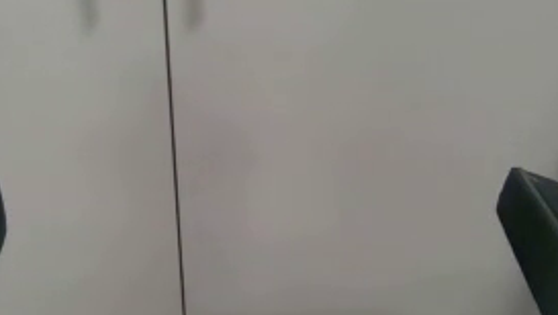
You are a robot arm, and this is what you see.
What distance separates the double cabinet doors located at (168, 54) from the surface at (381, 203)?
In the real scene, the double cabinet doors located at (168, 54) and the surface at (381, 203) are separated by 25.5 centimetres, point to point.
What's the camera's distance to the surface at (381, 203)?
Looking through the camera, the surface at (381, 203) is about 67.1 centimetres away.
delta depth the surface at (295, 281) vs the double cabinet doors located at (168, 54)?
The distance from the camera to the surface at (295, 281) exceeds that to the double cabinet doors located at (168, 54) by 17.0 centimetres.
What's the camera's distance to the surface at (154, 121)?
By my estimate, the surface at (154, 121) is 59.1 centimetres from the camera.
